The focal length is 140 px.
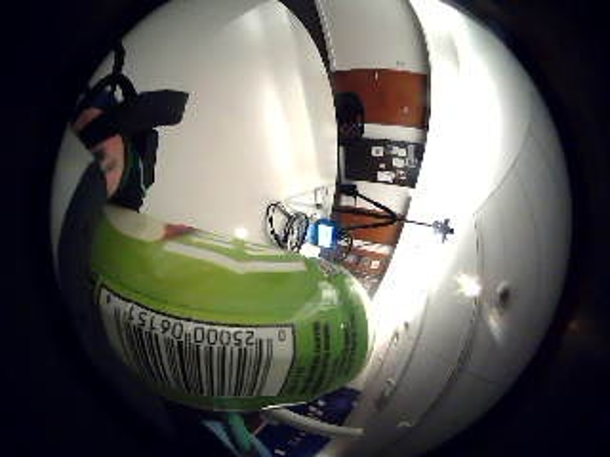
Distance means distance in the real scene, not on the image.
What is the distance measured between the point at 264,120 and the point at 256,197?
16.6cm

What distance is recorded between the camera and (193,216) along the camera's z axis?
177 millimetres

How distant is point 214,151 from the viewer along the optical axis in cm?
18.8

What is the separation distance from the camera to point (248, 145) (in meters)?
0.242

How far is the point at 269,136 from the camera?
0.280 m

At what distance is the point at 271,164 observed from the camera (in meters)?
0.302

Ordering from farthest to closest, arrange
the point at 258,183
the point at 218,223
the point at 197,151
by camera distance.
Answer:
the point at 258,183
the point at 218,223
the point at 197,151

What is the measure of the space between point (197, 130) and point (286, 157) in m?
0.216

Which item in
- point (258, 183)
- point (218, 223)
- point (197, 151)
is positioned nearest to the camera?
point (197, 151)

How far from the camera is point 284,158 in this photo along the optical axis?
33.4 centimetres

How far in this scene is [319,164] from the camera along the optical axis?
479mm

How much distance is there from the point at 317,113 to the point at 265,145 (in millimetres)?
275

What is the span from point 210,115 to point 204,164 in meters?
0.083

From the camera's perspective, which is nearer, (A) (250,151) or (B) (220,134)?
(B) (220,134)

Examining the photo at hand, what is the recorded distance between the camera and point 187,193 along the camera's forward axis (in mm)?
165

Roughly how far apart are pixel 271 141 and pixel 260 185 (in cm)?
10.4

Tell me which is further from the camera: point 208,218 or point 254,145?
point 254,145

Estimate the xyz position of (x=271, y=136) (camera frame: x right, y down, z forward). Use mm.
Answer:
(-84, -187, 285)

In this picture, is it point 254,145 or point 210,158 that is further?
point 254,145

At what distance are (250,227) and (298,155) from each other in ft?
0.768

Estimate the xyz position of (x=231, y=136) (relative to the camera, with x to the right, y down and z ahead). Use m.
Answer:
(-0.135, -0.146, 0.207)

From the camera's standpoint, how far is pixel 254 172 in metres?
0.266

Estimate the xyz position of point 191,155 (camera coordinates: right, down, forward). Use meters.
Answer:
(-0.171, -0.094, 0.158)
